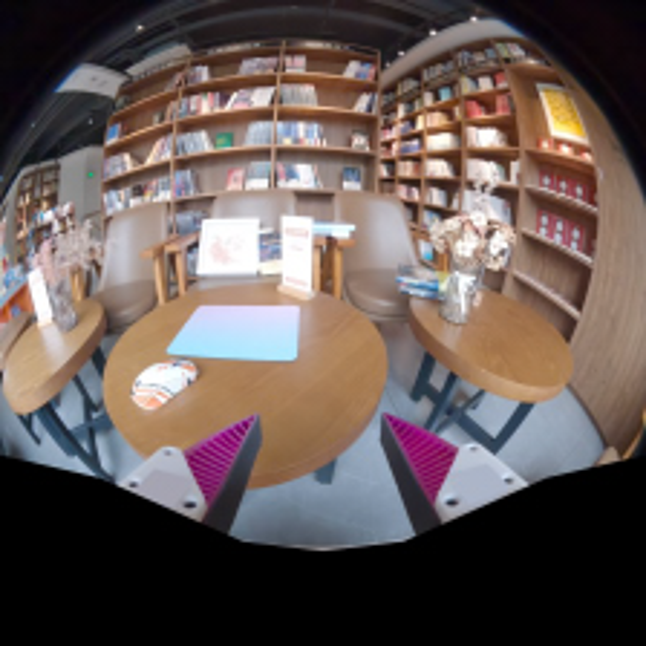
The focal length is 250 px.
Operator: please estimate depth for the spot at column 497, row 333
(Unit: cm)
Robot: 55.1
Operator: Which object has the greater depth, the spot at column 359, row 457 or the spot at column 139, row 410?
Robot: spot at column 359, row 457
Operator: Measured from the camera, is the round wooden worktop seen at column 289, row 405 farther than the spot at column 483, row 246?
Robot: no
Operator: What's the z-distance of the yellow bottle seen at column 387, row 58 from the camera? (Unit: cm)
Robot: not found
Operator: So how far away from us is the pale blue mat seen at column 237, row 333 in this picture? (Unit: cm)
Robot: 49.1
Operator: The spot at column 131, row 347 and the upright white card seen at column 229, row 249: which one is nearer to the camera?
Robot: spot at column 131, row 347
